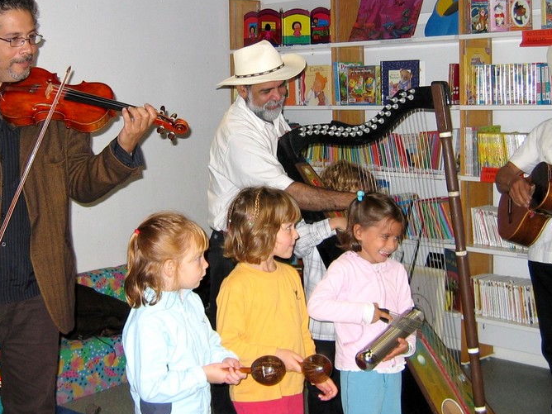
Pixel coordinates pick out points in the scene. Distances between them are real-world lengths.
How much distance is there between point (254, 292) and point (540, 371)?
2.68 meters

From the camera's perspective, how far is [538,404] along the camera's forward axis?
3912 millimetres

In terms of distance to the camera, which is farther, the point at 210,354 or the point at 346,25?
the point at 346,25

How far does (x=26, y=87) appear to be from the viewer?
96.7 inches

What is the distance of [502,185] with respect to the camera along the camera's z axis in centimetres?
351

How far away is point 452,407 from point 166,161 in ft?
10.1

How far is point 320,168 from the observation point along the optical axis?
492 cm

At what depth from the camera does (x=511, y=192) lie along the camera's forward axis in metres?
3.39

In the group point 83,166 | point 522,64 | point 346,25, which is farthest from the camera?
point 346,25

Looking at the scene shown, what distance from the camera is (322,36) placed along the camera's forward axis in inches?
201

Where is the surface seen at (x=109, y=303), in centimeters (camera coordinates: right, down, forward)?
(-95, 55, 443)

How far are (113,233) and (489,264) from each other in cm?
231

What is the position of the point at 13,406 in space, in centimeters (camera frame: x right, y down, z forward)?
(-85, 64, 249)

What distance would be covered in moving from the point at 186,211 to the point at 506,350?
7.45 ft

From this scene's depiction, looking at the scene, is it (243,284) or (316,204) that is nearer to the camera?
(243,284)

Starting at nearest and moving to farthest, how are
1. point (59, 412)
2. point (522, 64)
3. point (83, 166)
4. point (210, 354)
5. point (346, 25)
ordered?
point (210, 354) < point (83, 166) < point (59, 412) < point (522, 64) < point (346, 25)

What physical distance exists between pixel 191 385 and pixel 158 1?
3681mm

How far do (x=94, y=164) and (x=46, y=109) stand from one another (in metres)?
0.23

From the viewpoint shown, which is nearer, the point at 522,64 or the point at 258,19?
the point at 522,64

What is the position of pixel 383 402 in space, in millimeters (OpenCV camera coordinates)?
(347, 632, 2526)

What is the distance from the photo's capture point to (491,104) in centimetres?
424

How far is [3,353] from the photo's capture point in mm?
2470

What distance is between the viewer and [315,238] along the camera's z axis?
9.33 ft
